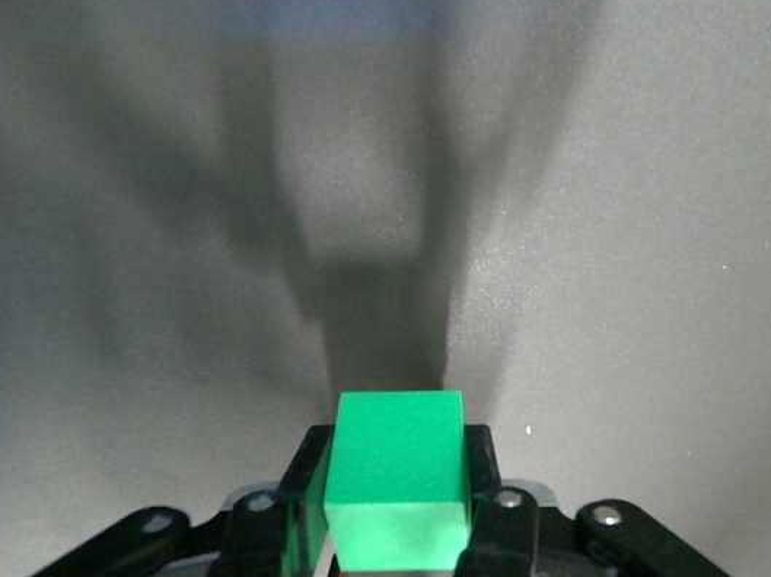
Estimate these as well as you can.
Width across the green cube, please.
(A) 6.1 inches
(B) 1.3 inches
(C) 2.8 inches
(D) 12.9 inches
B
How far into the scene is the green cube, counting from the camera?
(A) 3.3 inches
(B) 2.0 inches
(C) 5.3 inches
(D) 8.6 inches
C
